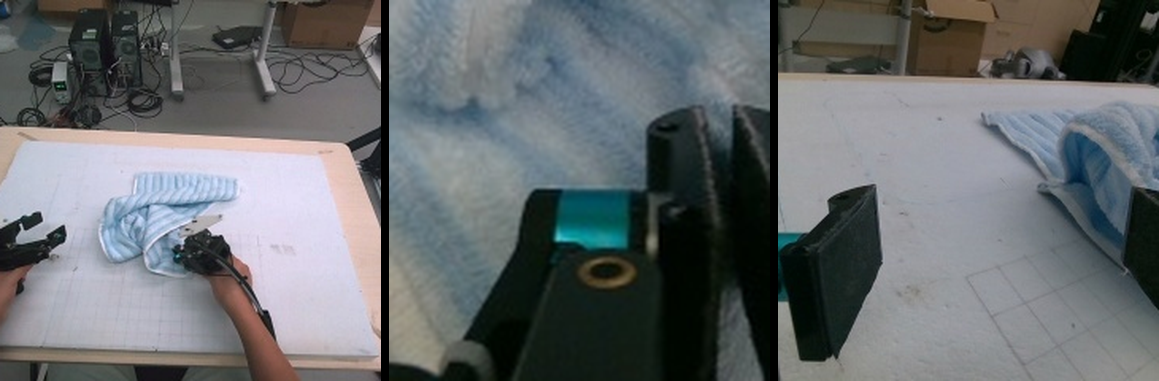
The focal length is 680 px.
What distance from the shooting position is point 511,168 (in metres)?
0.101

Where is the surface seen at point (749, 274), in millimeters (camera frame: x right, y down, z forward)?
(22, 11, 84)

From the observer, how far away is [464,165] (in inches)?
3.96

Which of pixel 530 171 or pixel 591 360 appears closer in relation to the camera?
pixel 591 360

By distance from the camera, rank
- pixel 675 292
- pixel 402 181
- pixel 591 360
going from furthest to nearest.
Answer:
pixel 402 181, pixel 675 292, pixel 591 360

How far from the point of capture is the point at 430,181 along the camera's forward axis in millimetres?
99

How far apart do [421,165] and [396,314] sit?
21 millimetres

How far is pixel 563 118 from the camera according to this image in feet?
0.343

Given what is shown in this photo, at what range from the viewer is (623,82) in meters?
0.108

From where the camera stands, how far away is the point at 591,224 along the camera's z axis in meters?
0.083

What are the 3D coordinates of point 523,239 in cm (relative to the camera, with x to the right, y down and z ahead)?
(-0.6, 0.6, 8.2)

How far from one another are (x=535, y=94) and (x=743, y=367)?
5.2 centimetres

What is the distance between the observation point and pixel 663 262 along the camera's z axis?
0.078m

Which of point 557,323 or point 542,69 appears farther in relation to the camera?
point 542,69

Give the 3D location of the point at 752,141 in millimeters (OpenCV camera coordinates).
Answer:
(23, -7, 87)

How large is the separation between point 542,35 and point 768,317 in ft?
0.196

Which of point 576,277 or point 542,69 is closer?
point 576,277

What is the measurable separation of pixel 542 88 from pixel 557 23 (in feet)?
0.044

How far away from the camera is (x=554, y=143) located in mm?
102

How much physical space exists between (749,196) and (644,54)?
0.038 metres

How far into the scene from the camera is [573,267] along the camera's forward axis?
71mm

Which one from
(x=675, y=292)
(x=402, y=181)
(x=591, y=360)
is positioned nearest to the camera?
(x=591, y=360)
